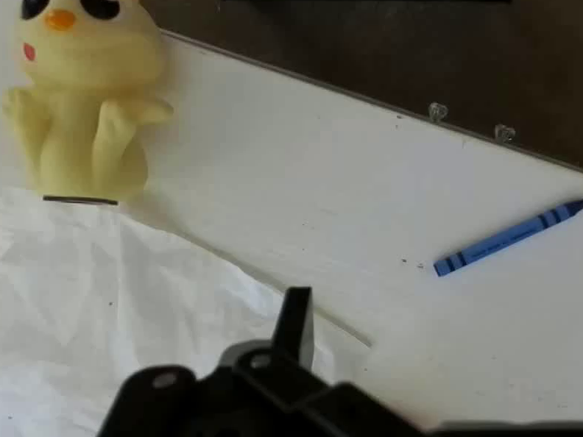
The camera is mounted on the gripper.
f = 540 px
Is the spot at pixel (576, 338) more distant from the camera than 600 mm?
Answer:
no
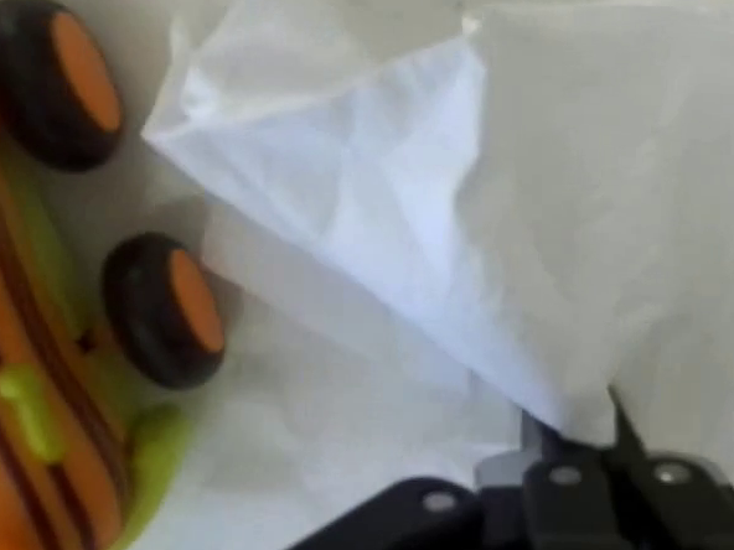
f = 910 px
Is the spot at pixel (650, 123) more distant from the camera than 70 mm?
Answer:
yes
